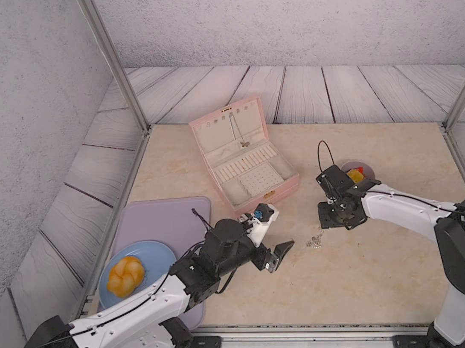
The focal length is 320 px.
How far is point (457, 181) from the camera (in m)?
1.07
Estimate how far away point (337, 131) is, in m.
1.23
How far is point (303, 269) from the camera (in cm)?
88.2
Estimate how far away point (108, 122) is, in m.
1.04
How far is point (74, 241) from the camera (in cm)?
85.2
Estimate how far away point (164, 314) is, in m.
0.54
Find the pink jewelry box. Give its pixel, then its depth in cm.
(245, 170), 101.8 cm
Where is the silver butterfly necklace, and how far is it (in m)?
(231, 116), 0.978 m
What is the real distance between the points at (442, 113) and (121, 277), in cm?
120.3
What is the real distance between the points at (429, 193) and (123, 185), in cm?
102.9
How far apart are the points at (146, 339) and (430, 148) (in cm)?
103.8
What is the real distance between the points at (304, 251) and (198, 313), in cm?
31.9
